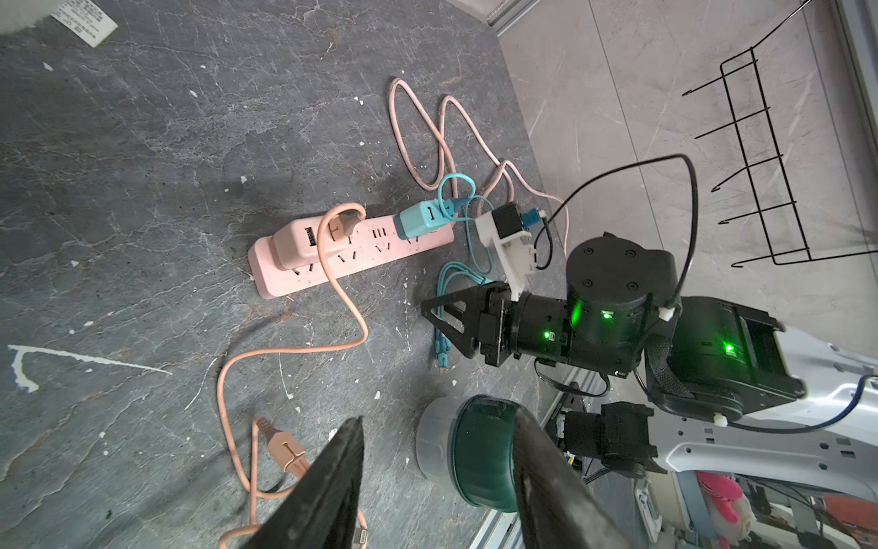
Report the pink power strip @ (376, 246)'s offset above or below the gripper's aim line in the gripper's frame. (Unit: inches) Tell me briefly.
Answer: The gripper should go 1.4 inches down.
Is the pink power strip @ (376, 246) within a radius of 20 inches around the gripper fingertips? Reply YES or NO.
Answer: YES
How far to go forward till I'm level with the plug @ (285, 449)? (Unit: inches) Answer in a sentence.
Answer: The forward offset of the plug @ (285, 449) from the gripper's fingertips along the tool axis is 2.5 inches.
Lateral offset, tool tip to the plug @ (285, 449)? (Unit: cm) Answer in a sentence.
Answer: Compared with the fingertips, the plug @ (285, 449) sits off to the side by 9.8 centimeters left.
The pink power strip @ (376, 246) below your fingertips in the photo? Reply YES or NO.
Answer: NO.
